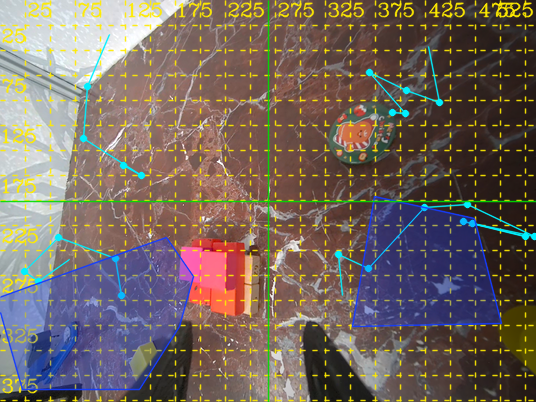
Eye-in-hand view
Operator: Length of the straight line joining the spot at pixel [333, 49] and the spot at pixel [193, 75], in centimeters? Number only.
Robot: 20.4
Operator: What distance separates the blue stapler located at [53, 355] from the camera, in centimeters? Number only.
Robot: 38.5
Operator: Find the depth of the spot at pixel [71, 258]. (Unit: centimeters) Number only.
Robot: 43.8
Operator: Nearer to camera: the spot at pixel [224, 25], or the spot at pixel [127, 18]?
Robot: spot at pixel [224, 25]
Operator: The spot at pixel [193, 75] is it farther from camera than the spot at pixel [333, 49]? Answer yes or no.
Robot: yes
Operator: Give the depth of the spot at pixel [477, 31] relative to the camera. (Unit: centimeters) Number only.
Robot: 17.6
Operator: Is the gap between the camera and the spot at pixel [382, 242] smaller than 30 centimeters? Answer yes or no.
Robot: yes
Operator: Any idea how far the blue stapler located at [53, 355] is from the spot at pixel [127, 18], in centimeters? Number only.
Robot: 62.7
